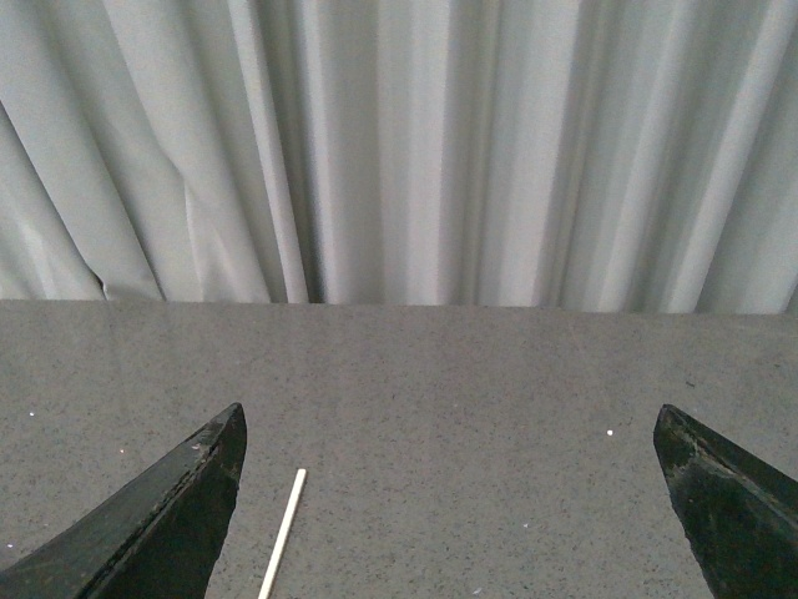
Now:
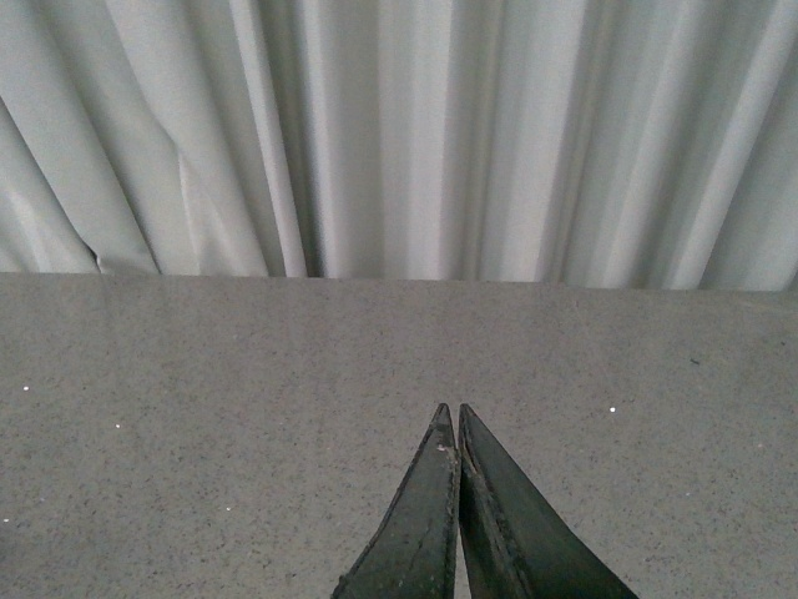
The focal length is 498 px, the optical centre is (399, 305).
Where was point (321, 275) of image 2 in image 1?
[322, 300]
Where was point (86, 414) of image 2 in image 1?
[91, 440]
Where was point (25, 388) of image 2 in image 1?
[31, 414]
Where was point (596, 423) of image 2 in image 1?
[594, 446]
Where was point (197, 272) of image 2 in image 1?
[201, 299]
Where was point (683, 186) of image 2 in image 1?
[675, 212]
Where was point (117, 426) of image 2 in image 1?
[121, 451]
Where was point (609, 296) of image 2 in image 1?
[605, 319]
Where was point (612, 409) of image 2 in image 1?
[610, 432]
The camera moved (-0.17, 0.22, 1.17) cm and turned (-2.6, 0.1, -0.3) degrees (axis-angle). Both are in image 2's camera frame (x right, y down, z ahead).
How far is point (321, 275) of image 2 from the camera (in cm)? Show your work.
Match in image 1: (322, 300)
Lens distortion: small
Corrected for the turn = (322, 300) rotated by (2.6, -0.1, 0.3) degrees = (321, 277)
Parallax in y = 277 − 275 = 2 px, too small to triangulate
Estimated depth ≈ 72.3 cm
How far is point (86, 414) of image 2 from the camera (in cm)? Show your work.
Match in image 1: (91, 440)
Lens distortion: small
Corrected for the turn = (91, 440) rotated by (2.6, -0.1, 0.3) degrees = (93, 415)
Parallax in x = 93 − 86 = 7 px, too small to triangulate
Estimated depth ≈ 47.0 cm
